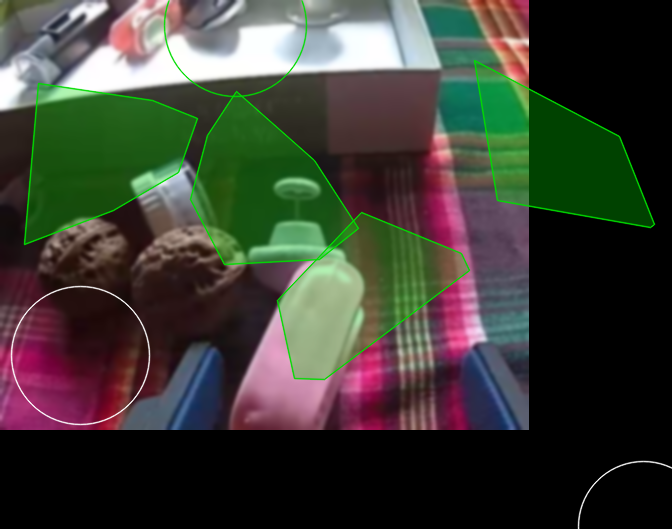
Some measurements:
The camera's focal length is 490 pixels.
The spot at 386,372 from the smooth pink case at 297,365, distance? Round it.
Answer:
0.03 m.
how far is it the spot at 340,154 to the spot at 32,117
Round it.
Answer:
0.12 m.
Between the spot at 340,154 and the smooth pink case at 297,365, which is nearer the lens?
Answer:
The smooth pink case at 297,365.
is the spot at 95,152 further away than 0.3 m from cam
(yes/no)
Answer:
No.
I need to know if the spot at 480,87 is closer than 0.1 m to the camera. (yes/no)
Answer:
No.
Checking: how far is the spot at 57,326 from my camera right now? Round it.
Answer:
0.15 m.
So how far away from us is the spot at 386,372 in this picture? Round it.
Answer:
0.12 m.
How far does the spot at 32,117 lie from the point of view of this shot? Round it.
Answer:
0.17 m.
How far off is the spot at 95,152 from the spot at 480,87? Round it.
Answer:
0.16 m.
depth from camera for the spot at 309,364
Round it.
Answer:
0.10 m.
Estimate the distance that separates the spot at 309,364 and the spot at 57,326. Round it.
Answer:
0.09 m.
